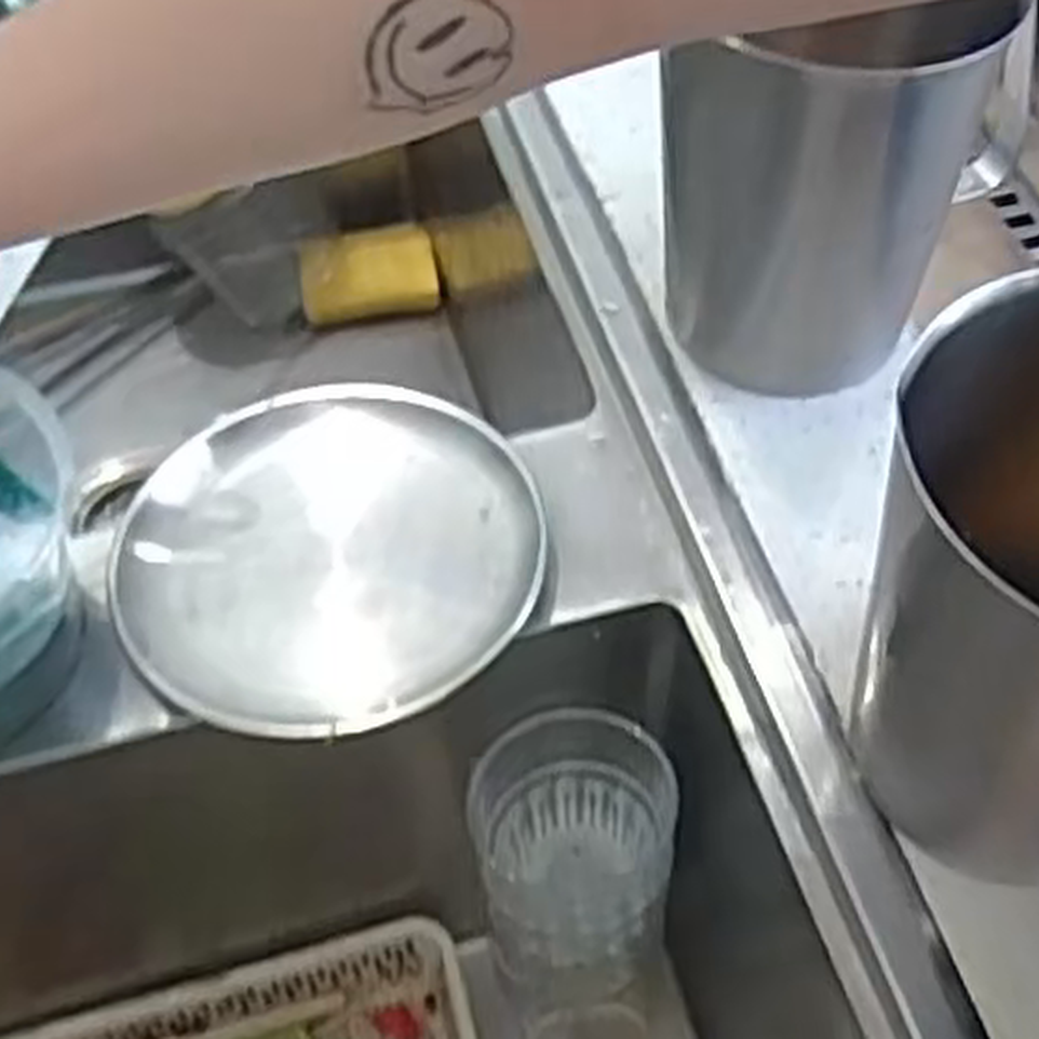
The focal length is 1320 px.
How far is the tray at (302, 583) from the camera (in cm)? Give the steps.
Edges: (110, 560), (547, 560)
Physical size: about 17.7 cm
Size in pixels = 547 - 110 = 437 px
Depth = focal length * physical size / size in pixels = 1320 * 17.7 / 437 = 53.5 cm
